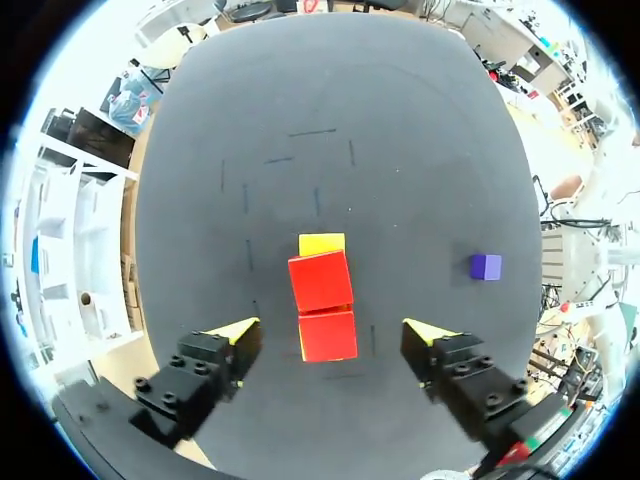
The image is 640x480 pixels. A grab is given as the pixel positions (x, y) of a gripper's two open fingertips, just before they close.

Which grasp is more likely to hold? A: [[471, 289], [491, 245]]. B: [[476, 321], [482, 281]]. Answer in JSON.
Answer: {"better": "A", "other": "finger_hits_object"}

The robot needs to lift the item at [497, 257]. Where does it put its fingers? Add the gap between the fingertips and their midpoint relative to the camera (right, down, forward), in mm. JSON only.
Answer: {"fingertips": [[477, 291], [484, 243]], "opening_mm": 63, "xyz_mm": [195, 29, 219]}

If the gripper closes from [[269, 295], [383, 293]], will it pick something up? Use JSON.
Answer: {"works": true}

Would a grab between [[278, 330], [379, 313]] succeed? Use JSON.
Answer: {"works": true}

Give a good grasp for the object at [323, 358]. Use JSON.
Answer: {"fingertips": [[288, 302], [365, 294]]}

